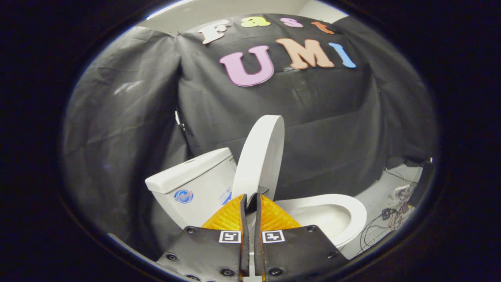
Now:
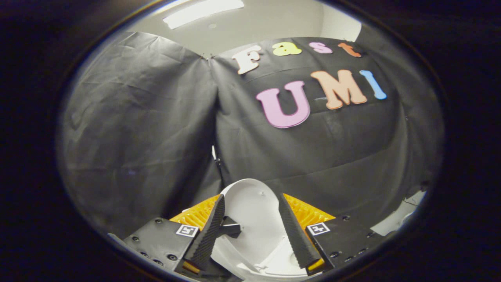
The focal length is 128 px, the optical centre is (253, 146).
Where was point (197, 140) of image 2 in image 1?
[158, 104]
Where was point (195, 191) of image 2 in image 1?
[161, 160]
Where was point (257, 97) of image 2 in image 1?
[220, 61]
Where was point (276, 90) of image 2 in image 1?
[240, 53]
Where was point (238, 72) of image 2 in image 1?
[203, 42]
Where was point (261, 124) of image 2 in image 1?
[224, 84]
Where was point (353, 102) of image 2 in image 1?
[319, 65]
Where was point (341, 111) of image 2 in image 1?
[307, 72]
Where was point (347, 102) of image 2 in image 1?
[313, 64]
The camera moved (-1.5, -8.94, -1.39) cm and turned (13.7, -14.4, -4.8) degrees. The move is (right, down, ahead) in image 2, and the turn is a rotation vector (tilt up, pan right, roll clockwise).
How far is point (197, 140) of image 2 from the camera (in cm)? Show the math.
Match in image 1: (158, 104)
Lens distortion: too large to triangulate
Depth ≈ 61.5 cm
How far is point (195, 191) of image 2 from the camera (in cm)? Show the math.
Match in image 1: (161, 160)
Lens distortion: too large to triangulate
Depth ≈ 53.0 cm
